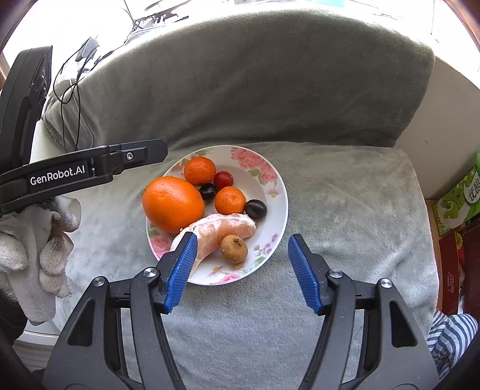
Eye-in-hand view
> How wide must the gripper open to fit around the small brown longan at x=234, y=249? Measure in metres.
Around 0.030 m.
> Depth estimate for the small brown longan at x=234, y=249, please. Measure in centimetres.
Around 16.9 cm.
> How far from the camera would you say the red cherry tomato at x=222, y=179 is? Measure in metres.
Around 0.233 m.
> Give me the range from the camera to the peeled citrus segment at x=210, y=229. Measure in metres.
Around 0.172 m.
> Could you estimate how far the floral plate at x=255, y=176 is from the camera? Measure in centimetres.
Around 22.9 cm.
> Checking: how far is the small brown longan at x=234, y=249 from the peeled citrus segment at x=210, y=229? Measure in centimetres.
Around 2.9 cm.
